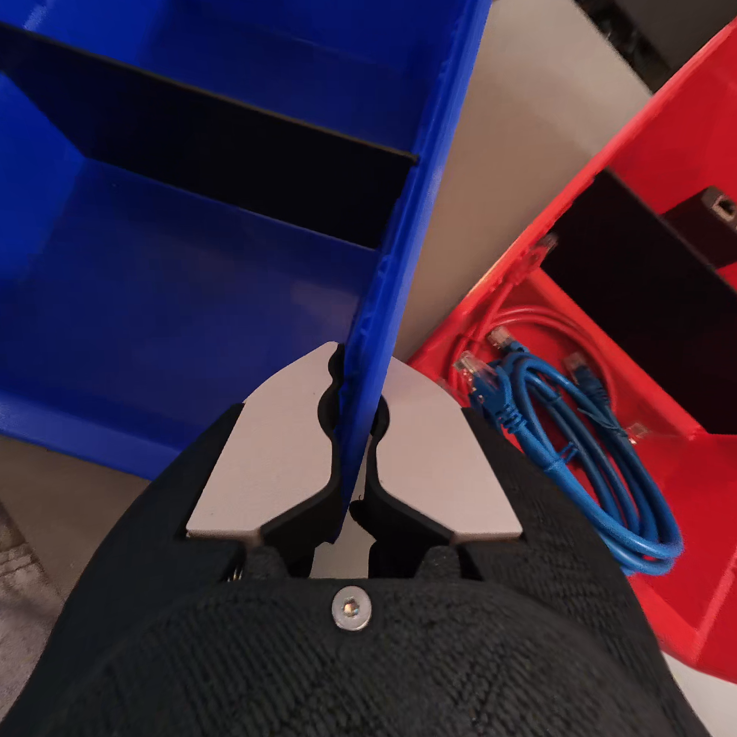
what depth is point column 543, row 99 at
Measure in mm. 305 mm.
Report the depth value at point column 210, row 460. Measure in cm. 8 cm.
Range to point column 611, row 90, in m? 0.33 m.
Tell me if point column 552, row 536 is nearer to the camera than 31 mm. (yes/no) No.
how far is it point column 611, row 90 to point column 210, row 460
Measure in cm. 45 cm.
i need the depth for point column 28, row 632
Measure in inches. 6 in.
